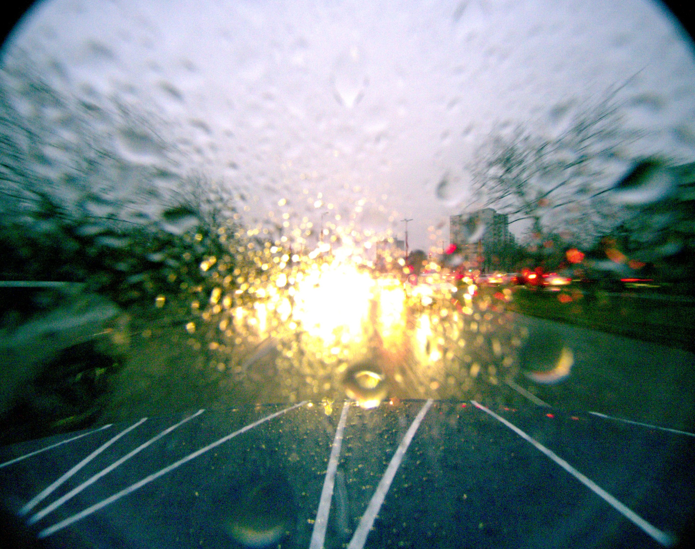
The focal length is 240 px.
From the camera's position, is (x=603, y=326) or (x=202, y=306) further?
(x=202, y=306)

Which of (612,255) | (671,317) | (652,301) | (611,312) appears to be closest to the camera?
(671,317)

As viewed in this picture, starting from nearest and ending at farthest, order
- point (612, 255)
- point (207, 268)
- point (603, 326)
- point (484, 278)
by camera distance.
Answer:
point (603, 326), point (207, 268), point (484, 278), point (612, 255)

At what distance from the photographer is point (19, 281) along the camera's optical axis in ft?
32.4

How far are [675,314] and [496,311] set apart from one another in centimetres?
551

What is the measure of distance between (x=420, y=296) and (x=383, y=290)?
544 inches

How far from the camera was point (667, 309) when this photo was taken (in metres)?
9.05

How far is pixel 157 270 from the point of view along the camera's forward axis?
17.0 meters

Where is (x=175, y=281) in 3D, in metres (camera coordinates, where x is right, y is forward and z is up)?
(-13.23, 18.61, -0.35)

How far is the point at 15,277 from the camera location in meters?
9.98

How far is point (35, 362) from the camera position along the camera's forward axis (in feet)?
7.33

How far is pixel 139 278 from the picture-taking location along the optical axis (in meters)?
15.6

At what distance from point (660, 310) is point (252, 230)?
35.8m

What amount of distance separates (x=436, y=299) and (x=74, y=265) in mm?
20502

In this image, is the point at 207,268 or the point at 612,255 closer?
the point at 207,268

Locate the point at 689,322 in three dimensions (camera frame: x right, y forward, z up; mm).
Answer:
(10308, 7390, -1378)

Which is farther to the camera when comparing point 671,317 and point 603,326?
point 671,317

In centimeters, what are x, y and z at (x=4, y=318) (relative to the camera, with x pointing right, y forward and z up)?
(-300, 213, -36)

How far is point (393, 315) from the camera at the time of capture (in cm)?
987

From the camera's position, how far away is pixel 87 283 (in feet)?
36.0

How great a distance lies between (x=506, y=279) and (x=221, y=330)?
3501 cm

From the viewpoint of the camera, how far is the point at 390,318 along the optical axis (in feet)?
29.9

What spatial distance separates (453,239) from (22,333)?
63.7 m
